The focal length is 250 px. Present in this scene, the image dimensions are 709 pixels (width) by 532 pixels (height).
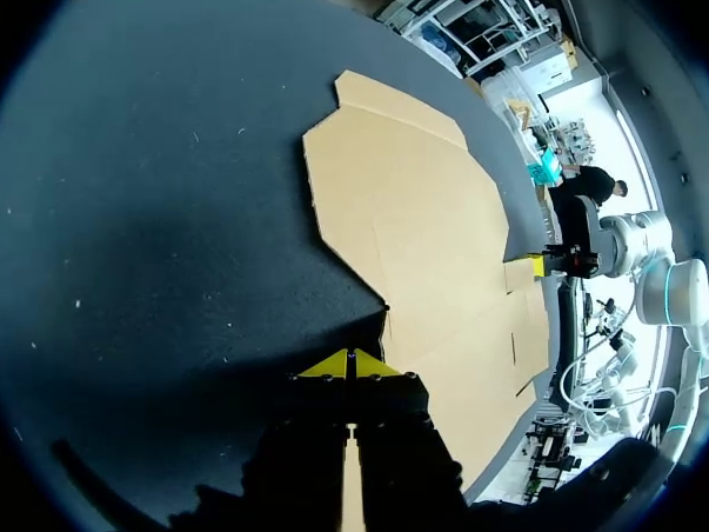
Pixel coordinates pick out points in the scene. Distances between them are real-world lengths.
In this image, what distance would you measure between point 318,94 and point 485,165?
251 mm

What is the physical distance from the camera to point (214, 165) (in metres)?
0.095

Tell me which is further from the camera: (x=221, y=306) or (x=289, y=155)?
(x=289, y=155)

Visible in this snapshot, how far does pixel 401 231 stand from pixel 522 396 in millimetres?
295

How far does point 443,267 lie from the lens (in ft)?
0.574

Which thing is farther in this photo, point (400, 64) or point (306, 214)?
point (400, 64)

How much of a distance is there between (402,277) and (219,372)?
0.367 ft

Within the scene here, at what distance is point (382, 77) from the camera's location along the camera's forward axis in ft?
0.625

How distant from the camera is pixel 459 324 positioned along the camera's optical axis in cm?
17.7

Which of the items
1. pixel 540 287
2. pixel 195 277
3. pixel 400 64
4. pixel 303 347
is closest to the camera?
pixel 195 277

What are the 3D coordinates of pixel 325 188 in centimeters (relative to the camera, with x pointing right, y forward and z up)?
(-1.5, 12.4, 4.0)

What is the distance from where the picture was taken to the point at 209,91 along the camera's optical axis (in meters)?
0.095

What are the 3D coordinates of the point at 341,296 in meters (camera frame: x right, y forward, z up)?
(-0.006, 0.123, -0.015)

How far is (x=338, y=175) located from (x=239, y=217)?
0.059 metres

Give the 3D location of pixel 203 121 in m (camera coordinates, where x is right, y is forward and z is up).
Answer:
(-0.076, 0.093, 0.072)

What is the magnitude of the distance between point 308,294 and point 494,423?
248 millimetres

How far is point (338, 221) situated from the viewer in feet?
0.413

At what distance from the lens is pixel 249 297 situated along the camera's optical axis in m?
0.097

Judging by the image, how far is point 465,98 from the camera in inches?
13.20

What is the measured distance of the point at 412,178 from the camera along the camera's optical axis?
0.172m

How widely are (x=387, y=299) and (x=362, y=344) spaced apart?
2.9 cm

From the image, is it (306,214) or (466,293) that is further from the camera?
(466,293)

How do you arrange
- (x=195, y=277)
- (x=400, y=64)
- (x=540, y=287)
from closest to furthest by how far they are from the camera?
1. (x=195, y=277)
2. (x=400, y=64)
3. (x=540, y=287)
